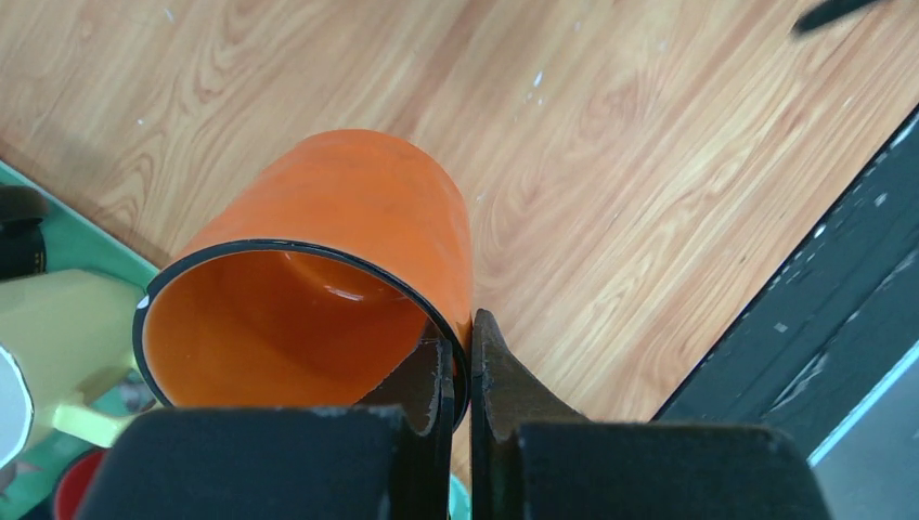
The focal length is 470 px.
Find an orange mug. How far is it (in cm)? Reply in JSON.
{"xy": [295, 302], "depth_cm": 16.3}
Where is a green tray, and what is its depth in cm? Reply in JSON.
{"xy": [81, 246], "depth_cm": 29.1}
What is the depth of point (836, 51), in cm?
29.1
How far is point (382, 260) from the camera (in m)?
0.106
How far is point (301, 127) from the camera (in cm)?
28.6
